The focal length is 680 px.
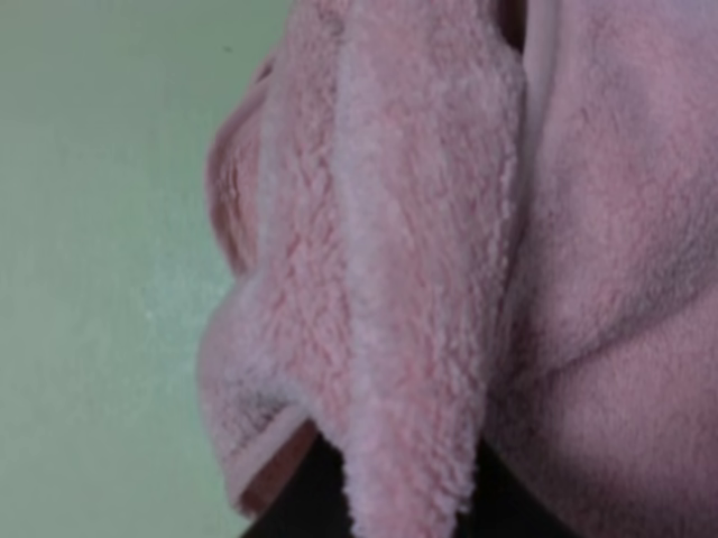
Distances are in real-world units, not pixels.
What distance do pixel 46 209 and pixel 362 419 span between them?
0.176 meters

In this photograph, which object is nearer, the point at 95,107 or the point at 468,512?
the point at 468,512

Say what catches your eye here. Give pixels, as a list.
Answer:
- towel (449,258)

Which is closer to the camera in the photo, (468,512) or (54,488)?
(468,512)

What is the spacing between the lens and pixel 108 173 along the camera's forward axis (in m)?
0.218

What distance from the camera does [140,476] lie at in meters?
0.211

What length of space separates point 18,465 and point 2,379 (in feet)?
0.091

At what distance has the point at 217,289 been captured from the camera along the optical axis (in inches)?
8.34

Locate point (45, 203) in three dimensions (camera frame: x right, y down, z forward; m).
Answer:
(-0.103, -0.022, 0.221)

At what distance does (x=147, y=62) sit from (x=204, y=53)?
19 millimetres

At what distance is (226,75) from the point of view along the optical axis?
0.707 ft

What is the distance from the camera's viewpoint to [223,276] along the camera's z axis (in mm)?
212

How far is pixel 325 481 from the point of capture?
0.090m

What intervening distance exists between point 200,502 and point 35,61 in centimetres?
15.1

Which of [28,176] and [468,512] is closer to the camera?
[468,512]

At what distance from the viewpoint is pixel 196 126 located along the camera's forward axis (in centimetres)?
21.6

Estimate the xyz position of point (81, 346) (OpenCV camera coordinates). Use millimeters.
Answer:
(-89, 23, 216)

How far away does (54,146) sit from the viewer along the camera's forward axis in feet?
0.727
